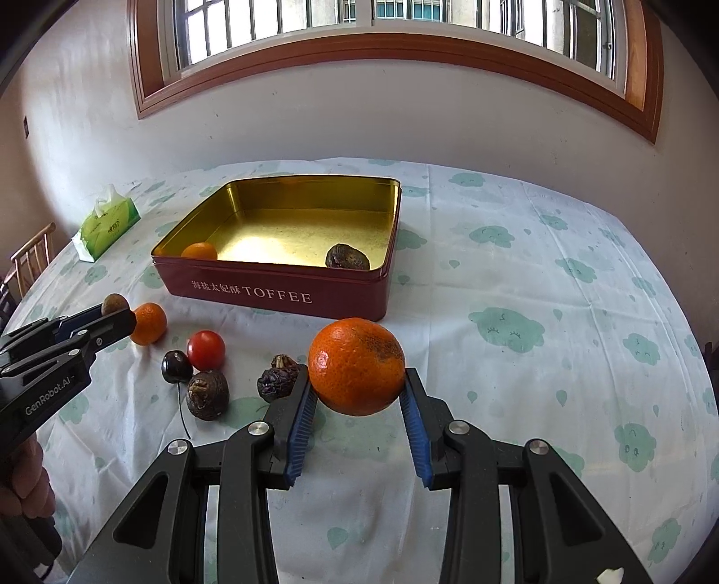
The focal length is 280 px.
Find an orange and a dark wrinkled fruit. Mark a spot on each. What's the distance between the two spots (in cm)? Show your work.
Orange: at (355, 360), depth ≈ 9.8 cm
Dark wrinkled fruit: at (340, 256), depth ≈ 23.1 cm
Offset in the image plane ≈ 6.2 cm
Depth offset = 23.1 − 9.8 = 13.3 cm
Distance = √(offset in the image plane² + depth offset²) = √(6.2² + 13.3²) = 14.7 cm
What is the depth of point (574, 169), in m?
0.451
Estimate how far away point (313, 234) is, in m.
0.307
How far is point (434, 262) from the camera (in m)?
0.266
